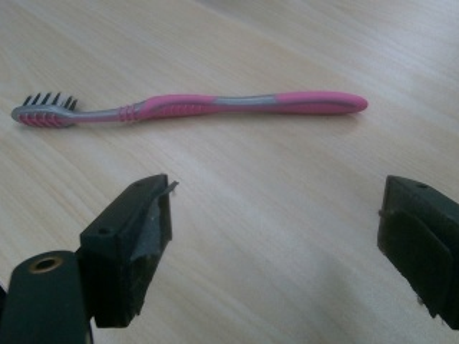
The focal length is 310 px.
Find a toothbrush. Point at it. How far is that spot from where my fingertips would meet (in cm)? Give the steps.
Where the fingertips would meet: at (270, 190), depth ≈ 11.2 cm
Toothbrush: at (194, 108), depth ≈ 16.7 cm
Ahead = object depth - fingertip depth = 16.7 - 11.2 = 5.5 cm
Right of the fingertips ≈ -3.7 cm
Down from the fingertips ≈ -4.1 cm
Straight-line distance = sqrt(ahead^2 + right^2 + down^2) = sqrt(5.5^2 + (-3.7)^2 + (-4.1)^2) = 7.8 cm
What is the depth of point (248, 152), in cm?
16.1
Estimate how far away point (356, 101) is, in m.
0.165
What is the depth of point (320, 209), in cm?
14.5
